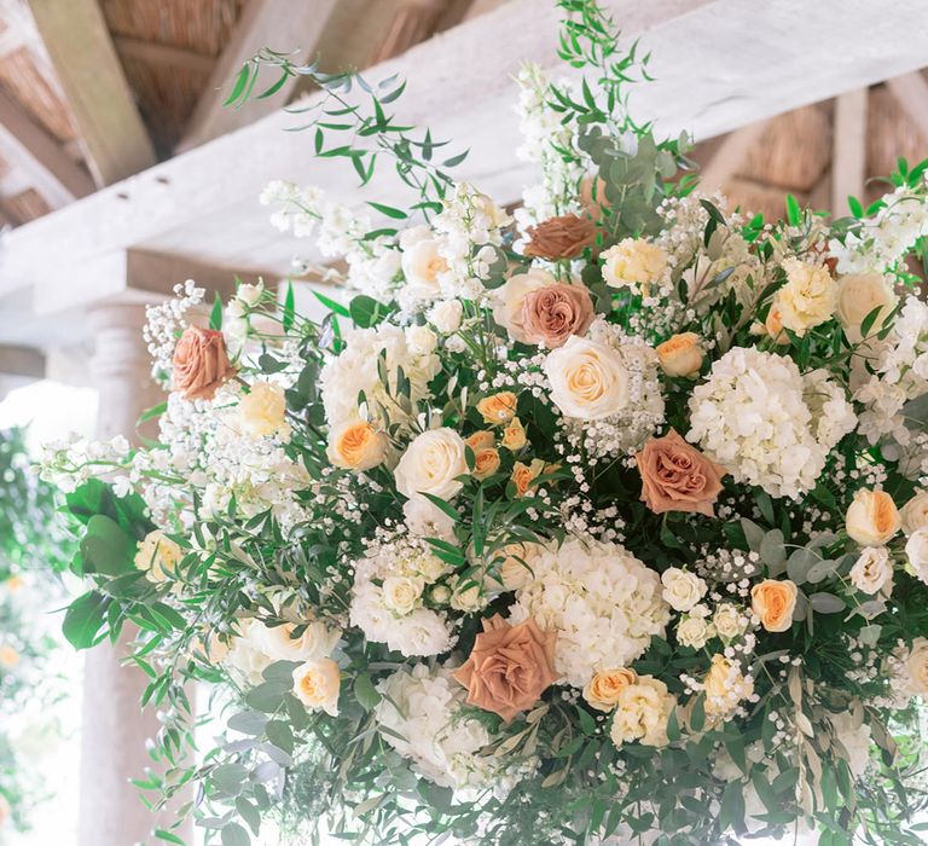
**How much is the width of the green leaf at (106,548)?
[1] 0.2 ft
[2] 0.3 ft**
1

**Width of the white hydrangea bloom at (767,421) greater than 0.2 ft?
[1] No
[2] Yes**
2

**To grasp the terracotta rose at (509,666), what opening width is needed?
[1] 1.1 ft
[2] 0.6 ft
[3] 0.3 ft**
3

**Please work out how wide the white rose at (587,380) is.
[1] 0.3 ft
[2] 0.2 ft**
1

